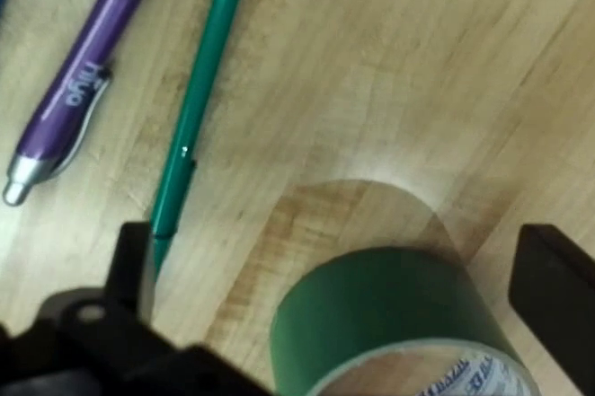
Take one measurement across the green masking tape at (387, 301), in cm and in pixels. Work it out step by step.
Real size ≈ 7.8 cm
Edges: (271, 327), (499, 327)
Apparent size = 499 − 271 = 228 px
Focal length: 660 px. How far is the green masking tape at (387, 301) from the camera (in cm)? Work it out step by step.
Distance = focal length × real size / apparent size = 660 × 7.8 / 228 = 22.6 cm
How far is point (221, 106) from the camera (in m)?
0.211
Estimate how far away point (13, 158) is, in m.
0.206
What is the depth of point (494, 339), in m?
0.205
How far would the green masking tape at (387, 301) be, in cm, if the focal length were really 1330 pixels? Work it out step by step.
Distance = focal length × real size / apparent size = 1330 × 7.8 / 228 = 45.5 cm
